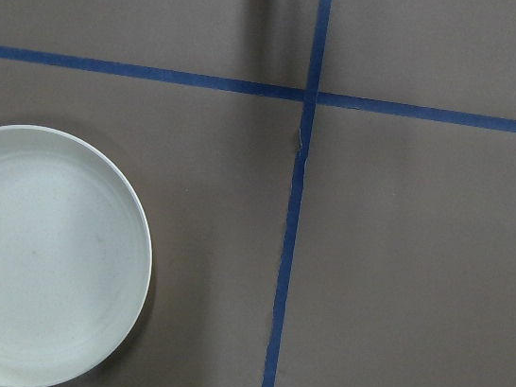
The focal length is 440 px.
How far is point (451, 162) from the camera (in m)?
0.356
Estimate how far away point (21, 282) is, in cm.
35.5
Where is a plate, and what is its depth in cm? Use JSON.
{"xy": [58, 242], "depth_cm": 35.5}
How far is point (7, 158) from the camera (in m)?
0.347
